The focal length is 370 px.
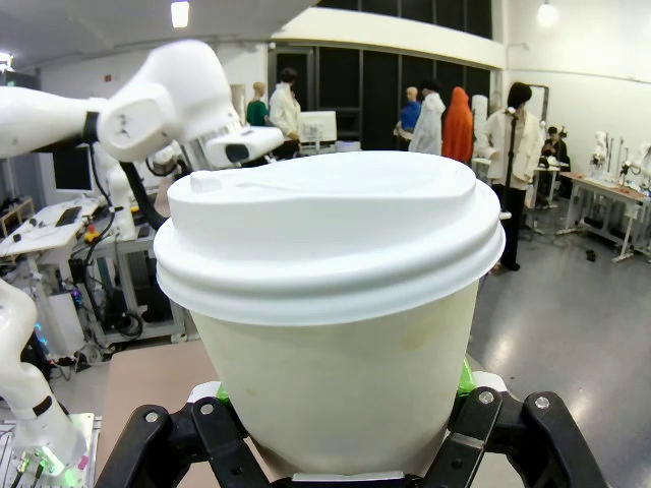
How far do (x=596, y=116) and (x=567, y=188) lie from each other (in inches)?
59.81

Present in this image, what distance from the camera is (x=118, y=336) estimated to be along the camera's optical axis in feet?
6.60

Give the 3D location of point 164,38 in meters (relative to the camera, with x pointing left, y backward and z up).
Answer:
(2.531, -4.735, 3.348)

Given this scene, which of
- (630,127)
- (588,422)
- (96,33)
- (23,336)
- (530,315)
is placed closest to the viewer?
(23,336)

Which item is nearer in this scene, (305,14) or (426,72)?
(305,14)

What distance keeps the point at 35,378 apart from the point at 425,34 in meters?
7.48

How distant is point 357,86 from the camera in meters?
6.28

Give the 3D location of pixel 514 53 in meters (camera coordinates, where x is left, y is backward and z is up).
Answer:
(-4.076, -6.488, 4.305)

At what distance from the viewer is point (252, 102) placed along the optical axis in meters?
4.42

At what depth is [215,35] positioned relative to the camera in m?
5.06

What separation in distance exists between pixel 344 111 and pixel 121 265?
538.3 cm

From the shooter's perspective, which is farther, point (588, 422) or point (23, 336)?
point (588, 422)

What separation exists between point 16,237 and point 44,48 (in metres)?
3.70

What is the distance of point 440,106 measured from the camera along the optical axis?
3342 millimetres

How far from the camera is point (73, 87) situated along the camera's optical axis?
15.617 ft

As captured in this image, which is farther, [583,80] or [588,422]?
[583,80]

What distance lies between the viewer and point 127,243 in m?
1.89

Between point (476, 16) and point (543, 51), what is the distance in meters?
1.59

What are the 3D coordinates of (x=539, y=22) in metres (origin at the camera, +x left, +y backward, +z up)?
(-4.295, -5.523, 4.609)

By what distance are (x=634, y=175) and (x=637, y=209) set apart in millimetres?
497

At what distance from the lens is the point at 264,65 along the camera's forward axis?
578.2 centimetres

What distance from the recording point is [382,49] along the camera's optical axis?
6.10 m

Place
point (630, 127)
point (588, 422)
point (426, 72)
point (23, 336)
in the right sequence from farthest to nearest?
point (426, 72)
point (630, 127)
point (588, 422)
point (23, 336)
